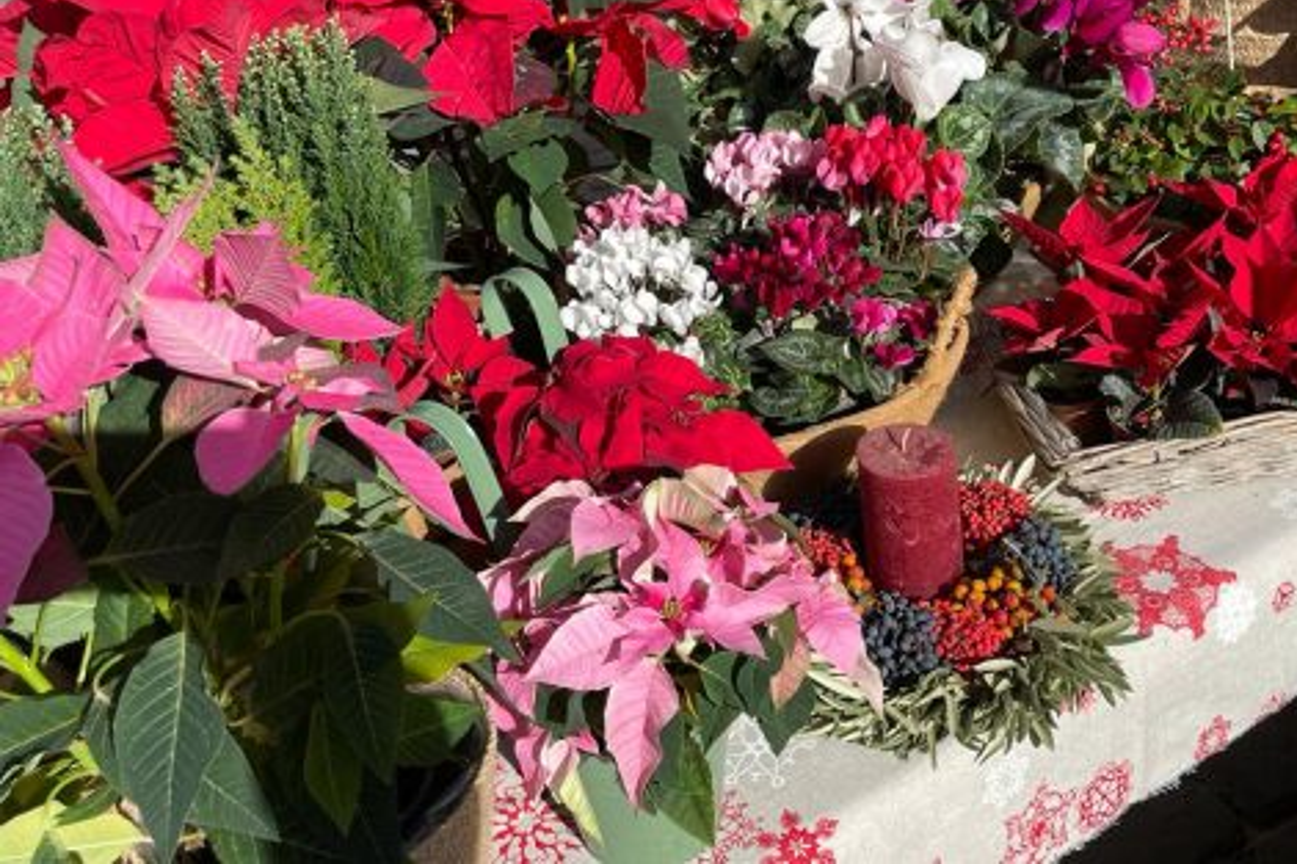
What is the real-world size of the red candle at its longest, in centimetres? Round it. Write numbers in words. Twelve centimetres
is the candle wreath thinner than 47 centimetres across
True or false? True
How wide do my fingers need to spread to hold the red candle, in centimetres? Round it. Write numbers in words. Seven centimetres
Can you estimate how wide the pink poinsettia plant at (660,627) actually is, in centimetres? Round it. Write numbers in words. Twenty-three centimetres
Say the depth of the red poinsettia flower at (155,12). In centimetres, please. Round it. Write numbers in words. One hundred eighty-eight centimetres
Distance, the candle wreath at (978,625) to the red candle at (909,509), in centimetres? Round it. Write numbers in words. Ten centimetres
